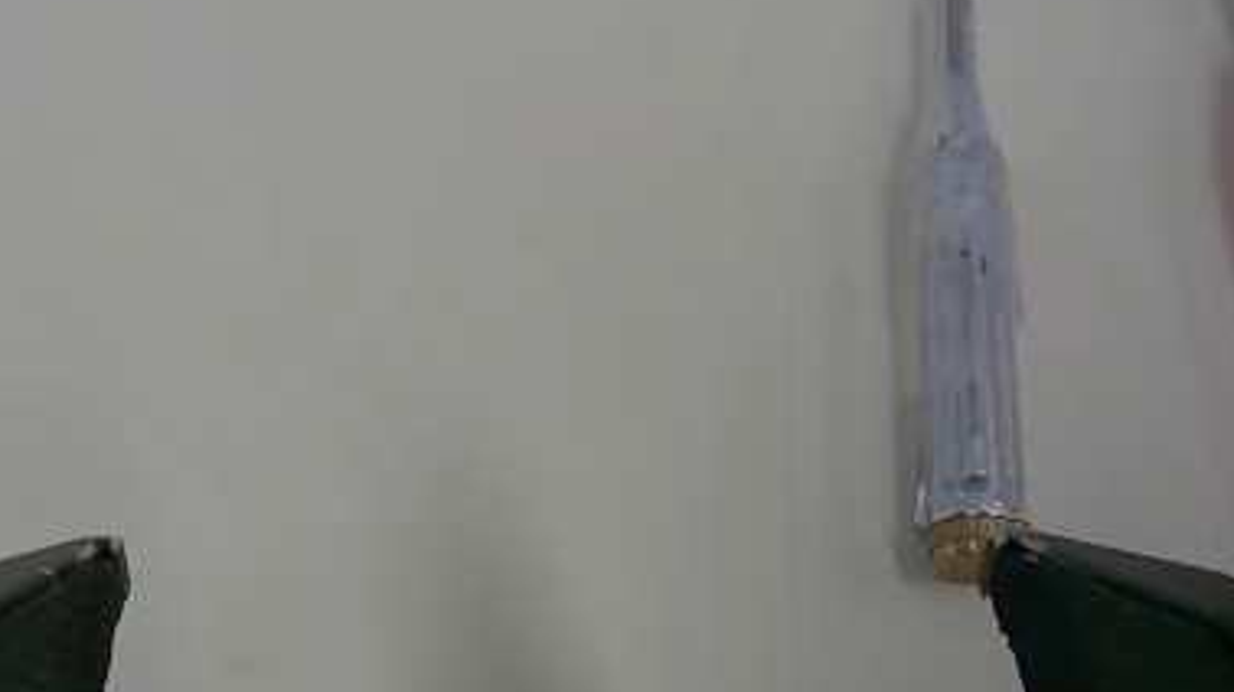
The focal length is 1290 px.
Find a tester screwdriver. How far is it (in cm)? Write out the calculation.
Position in the image: (967, 377)
Edge pixels: (919, 232), (1010, 230)
Apparent span = sqrt((1010 - 919)^2 + (232 - 230)^2) = 91 px
Physical span ≈ 1.3 cm
Depth = focal length * physical span / apparent span = 1290 * 1.3 / 91 = 18.4 cm
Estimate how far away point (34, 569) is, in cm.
8.8
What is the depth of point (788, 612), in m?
0.167
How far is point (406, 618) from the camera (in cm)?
17.3
